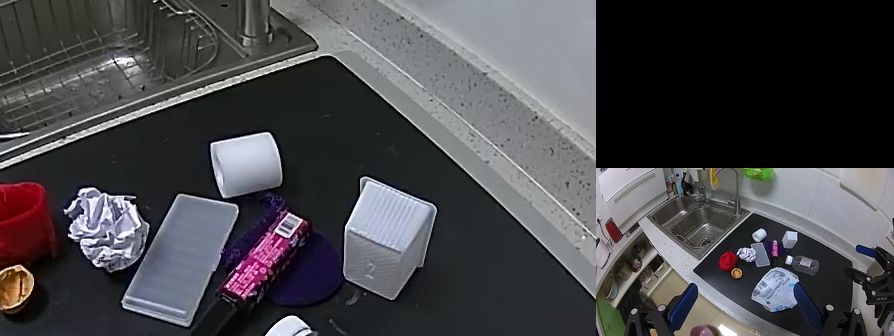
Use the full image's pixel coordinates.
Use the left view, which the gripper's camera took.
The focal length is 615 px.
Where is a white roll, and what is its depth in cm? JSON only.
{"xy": [247, 163], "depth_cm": 45.0}
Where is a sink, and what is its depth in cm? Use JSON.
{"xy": [60, 43], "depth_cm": 82.6}
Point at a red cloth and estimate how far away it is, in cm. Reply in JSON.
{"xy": [10, 223], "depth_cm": 39.6}
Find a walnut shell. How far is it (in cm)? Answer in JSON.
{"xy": [17, 291], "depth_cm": 41.3}
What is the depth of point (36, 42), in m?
0.808
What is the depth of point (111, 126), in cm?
53.9
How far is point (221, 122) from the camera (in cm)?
54.0
